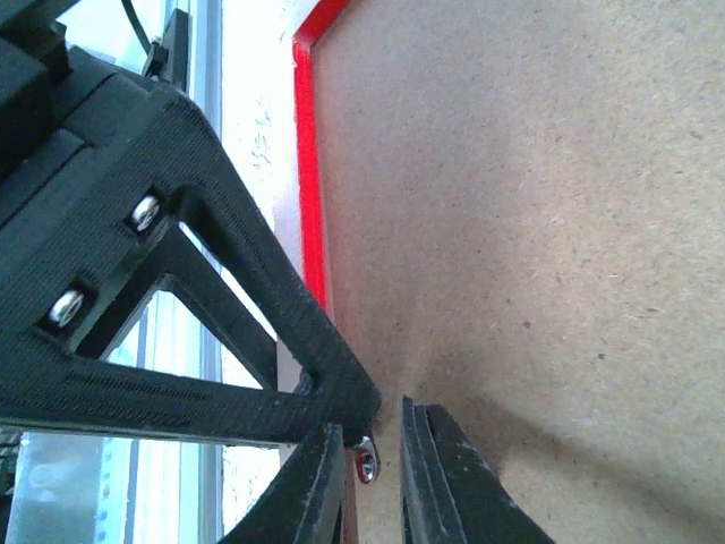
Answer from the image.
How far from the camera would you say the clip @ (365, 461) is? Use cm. About 13.3 centimetres
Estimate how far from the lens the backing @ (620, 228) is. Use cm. About 9.0 centimetres
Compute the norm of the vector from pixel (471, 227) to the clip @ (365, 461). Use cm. About 7.0 centimetres
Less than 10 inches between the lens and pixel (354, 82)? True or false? True
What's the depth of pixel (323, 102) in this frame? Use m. About 0.187 metres
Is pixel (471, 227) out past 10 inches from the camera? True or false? False
